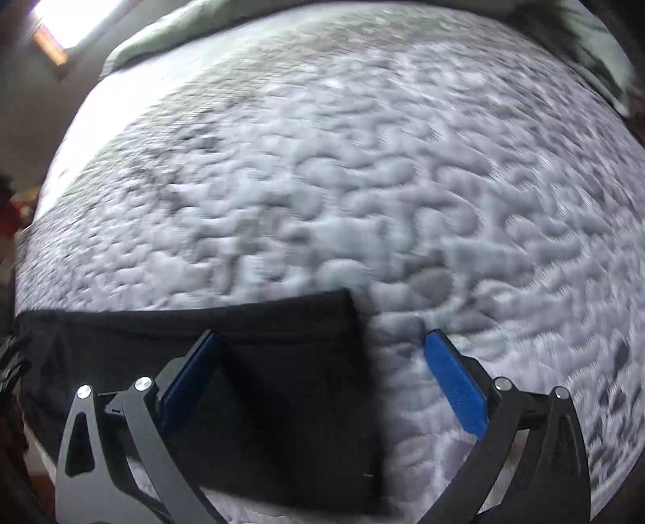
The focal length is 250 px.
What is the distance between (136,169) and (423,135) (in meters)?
0.250

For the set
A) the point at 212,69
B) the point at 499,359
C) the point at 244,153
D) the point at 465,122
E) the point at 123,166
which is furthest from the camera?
the point at 212,69

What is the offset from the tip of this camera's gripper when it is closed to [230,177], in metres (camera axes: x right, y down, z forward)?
(-0.057, -0.088, 0.004)

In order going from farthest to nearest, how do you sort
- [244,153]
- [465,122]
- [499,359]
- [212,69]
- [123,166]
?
[212,69] → [123,166] → [244,153] → [465,122] → [499,359]

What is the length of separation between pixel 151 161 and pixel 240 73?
0.418ft

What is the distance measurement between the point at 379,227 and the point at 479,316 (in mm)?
57

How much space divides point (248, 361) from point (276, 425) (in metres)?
0.031

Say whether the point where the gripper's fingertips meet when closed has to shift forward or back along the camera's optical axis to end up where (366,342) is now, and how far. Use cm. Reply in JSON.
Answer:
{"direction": "back", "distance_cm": 3.6}

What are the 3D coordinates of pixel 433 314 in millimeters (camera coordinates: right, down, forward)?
(43, 20, 90)

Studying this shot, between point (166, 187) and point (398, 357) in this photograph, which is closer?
point (398, 357)

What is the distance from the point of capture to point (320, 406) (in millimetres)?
89

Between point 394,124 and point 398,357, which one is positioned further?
point 394,124

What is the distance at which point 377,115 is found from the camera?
123 mm

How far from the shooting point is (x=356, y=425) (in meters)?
0.084

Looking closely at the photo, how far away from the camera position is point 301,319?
10.0 cm

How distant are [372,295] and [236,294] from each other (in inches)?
2.41

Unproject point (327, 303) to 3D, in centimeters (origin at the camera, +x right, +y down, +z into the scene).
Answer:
(0.1, 1.6, 10.0)

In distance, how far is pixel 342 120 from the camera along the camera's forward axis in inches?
5.02

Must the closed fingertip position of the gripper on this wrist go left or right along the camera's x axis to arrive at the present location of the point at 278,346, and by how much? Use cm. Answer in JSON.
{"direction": "left", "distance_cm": 2.0}

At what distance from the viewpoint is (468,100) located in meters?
0.115

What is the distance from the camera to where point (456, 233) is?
96mm

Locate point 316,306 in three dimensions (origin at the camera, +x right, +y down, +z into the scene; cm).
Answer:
(-0.3, 1.7, 10.0)

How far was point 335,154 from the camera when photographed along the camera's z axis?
0.120 metres

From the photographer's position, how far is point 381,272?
0.324 ft

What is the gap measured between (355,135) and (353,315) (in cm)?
9.4

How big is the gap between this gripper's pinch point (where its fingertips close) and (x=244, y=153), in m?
0.118

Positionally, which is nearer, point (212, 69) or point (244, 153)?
point (244, 153)
